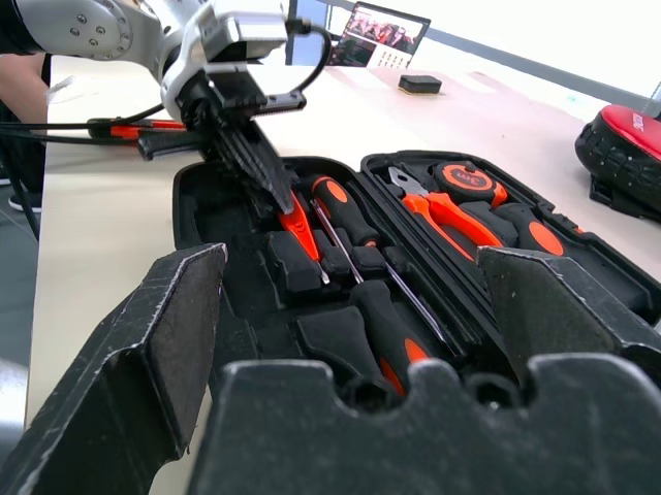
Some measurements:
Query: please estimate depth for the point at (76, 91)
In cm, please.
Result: 44.9
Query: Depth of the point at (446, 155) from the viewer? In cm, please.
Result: 39.6
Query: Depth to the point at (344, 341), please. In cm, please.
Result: 19.8
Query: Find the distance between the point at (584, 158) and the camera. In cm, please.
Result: 44.0
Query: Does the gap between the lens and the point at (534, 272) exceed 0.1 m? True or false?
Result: false
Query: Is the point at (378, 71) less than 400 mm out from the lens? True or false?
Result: false
